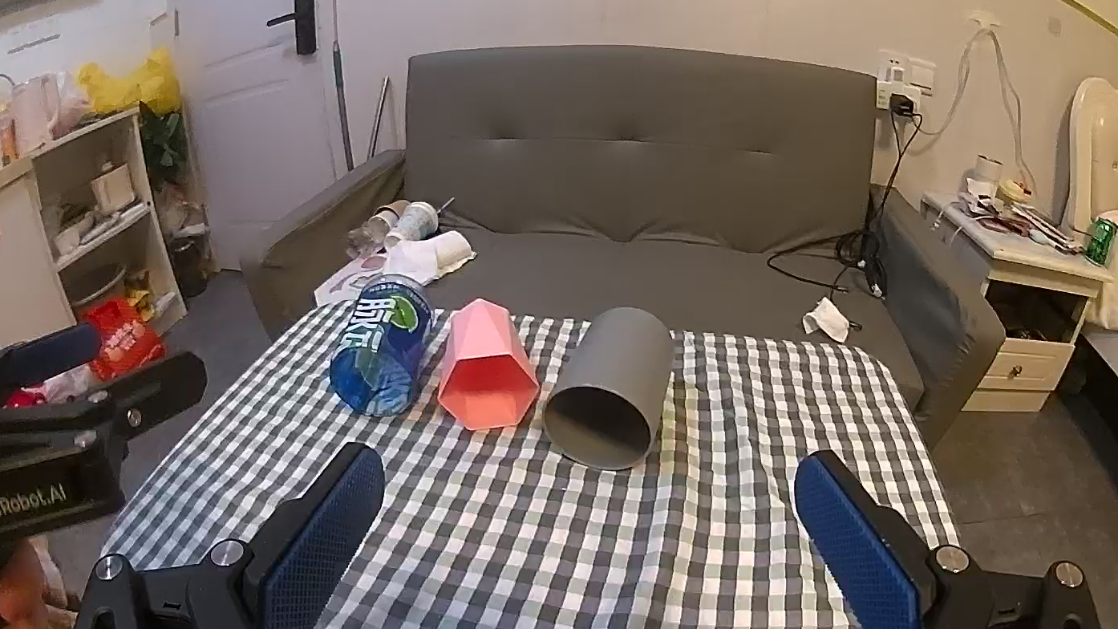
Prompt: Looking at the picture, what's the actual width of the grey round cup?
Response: 0.066 m

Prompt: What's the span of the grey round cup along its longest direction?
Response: 0.116 m

